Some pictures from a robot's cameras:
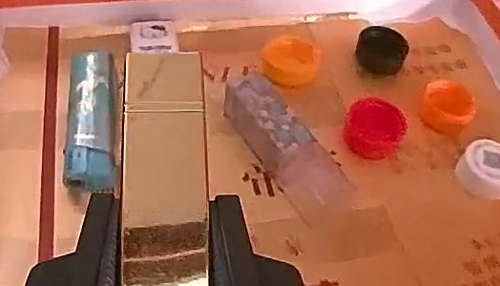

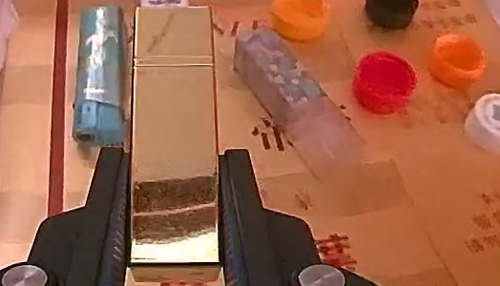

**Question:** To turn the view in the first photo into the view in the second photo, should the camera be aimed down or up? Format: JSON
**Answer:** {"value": "down"}

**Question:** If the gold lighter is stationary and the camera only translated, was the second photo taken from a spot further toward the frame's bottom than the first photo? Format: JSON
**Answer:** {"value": "yes"}

